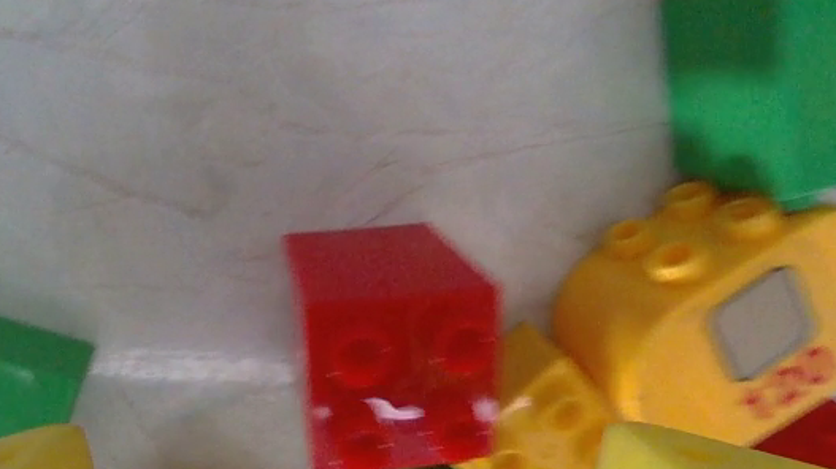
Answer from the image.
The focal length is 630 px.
In this wrist-camera shot, is the green brick @ (x=762, y=53) to the right or the left of the red lego @ (x=398, y=311)?
Answer: Right
From this view, does the red lego @ (x=398, y=311) appear wider than 0.07 metres? (yes/no)
Answer: No
To bring the red lego @ (x=398, y=311) over to the green brick @ (x=762, y=53), does the robot need to move it down or up in the image?
Answer: Up
